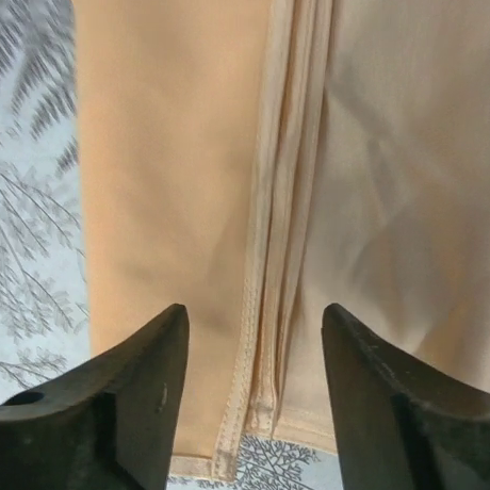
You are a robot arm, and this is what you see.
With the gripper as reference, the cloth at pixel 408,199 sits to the right.
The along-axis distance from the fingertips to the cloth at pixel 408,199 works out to three centimetres.
